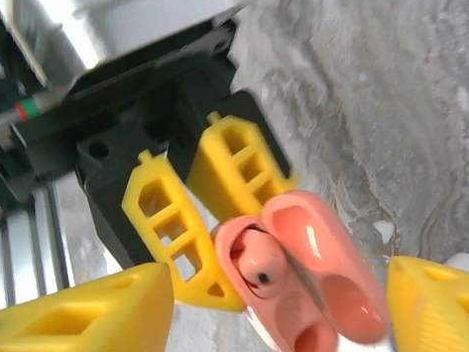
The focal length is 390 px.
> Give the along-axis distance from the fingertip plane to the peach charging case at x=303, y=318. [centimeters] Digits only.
2
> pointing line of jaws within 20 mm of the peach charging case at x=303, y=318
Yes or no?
no
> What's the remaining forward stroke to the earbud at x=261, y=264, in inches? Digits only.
1
